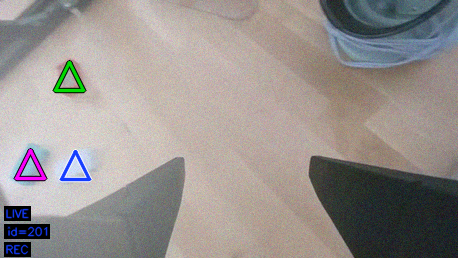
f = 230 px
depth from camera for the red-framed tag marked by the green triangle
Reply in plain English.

Looks like 40.8 centimetres.

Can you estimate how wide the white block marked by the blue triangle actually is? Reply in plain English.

I'd estimate 4.0 centimetres.

